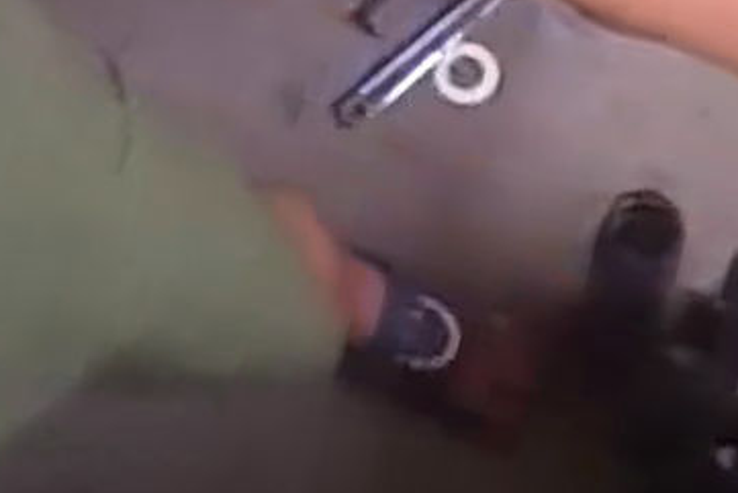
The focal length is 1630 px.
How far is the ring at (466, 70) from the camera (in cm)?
151.8
